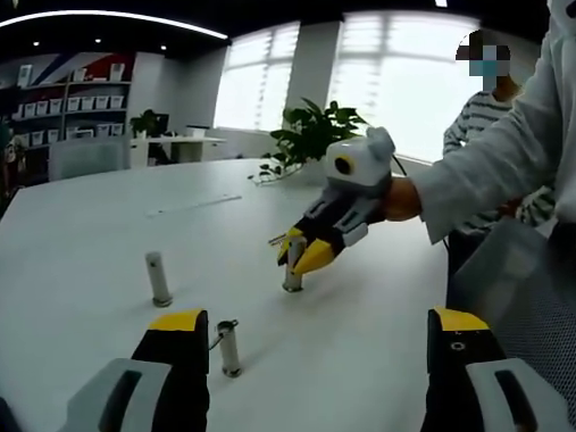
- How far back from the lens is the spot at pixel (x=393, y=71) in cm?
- 215.1 centimeters
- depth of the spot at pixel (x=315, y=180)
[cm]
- 99.4 centimeters
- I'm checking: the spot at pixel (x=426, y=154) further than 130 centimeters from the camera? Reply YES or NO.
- YES
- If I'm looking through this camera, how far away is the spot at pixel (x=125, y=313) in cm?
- 21.6 centimeters
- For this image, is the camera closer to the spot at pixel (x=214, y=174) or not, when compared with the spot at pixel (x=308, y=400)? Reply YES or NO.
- NO
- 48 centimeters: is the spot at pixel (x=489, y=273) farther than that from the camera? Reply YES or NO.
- NO
